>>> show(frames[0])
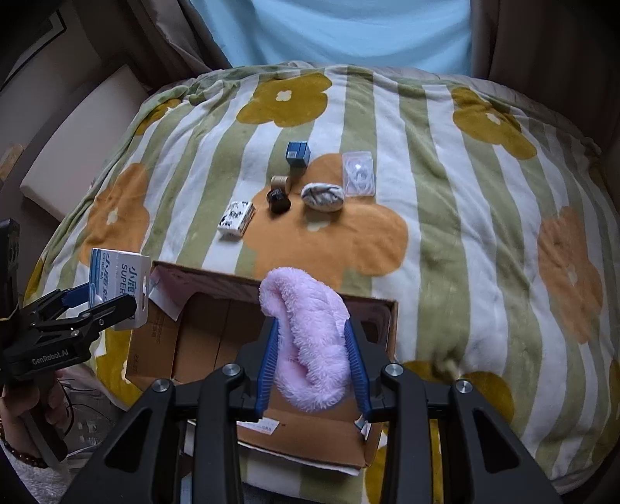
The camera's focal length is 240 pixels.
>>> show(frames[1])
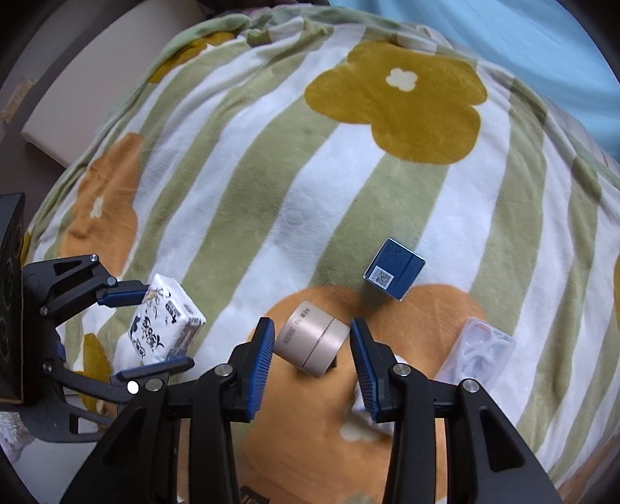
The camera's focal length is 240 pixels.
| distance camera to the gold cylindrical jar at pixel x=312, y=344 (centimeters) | 10.7 |
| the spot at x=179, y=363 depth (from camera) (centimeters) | 12.4 |
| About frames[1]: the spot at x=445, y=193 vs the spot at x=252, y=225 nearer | spot at x=445, y=193 |
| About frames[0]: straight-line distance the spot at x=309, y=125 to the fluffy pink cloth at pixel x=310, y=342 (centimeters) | 50.1 |
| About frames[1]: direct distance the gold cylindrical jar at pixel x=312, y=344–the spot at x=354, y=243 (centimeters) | 13.1 |
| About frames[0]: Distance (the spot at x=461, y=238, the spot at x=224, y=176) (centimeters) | 46.5 |
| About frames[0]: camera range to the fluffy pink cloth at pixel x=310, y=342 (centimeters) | 11.1 |
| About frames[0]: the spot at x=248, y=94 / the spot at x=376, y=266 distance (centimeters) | 64.5 |
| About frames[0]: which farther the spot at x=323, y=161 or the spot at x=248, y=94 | spot at x=248, y=94 |
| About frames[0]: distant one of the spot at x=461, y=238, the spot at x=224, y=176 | spot at x=224, y=176 |
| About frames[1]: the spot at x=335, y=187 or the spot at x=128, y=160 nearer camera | spot at x=335, y=187 |
